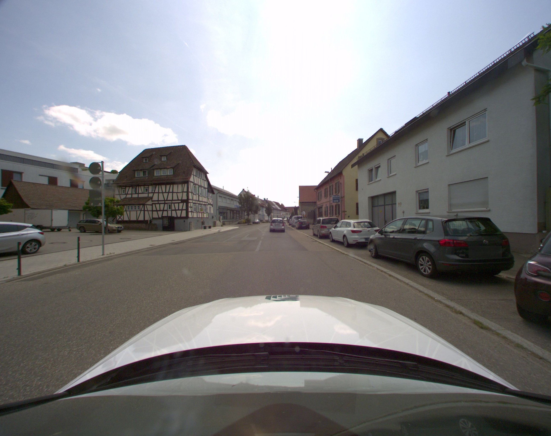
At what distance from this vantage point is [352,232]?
1036cm

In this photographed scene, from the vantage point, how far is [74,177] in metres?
41.0

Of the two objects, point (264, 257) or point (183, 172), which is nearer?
point (264, 257)

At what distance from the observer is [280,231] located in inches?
912

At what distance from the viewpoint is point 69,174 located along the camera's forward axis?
40.2 metres

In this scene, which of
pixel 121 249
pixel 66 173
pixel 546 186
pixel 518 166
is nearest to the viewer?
pixel 546 186

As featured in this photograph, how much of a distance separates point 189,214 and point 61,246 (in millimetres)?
16297

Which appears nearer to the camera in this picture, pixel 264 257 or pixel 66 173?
pixel 264 257

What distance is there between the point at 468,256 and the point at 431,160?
9.47 m

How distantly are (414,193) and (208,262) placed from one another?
13.1 meters

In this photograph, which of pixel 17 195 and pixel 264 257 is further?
pixel 17 195

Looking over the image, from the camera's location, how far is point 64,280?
215 inches

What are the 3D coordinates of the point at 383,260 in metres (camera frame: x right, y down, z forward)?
(3.63, 1.50, 7.21)

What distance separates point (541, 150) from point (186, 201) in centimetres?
2919

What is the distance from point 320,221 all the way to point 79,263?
530 inches

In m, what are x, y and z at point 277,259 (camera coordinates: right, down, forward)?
(-0.07, 1.51, 7.39)

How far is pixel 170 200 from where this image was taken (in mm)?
27566

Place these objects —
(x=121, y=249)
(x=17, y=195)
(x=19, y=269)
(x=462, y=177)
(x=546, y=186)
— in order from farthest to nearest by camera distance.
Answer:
(x=17, y=195) > (x=121, y=249) > (x=462, y=177) > (x=546, y=186) > (x=19, y=269)

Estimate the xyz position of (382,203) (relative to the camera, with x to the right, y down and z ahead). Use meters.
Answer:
(8.87, -1.08, 17.63)

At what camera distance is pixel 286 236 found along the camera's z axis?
1764cm

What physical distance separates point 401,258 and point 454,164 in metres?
7.62

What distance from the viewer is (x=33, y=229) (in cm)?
958

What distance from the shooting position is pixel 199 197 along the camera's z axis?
30.7 m
